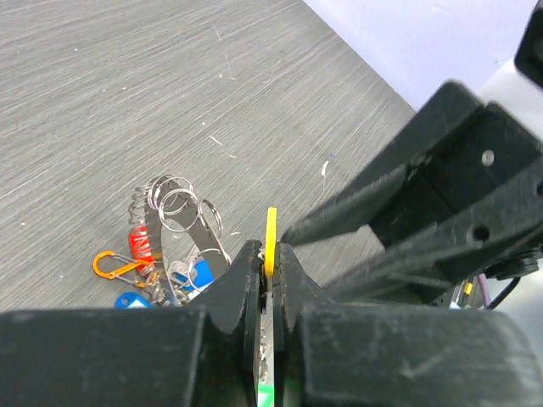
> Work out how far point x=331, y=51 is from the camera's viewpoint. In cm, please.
62.0 cm
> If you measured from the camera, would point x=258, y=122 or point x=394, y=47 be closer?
Point x=258, y=122
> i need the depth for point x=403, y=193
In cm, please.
21.0 cm
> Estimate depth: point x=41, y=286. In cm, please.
27.6 cm
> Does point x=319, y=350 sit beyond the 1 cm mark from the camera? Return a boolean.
True
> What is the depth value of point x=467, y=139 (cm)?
18.5 cm
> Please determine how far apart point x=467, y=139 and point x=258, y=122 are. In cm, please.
30.9 cm
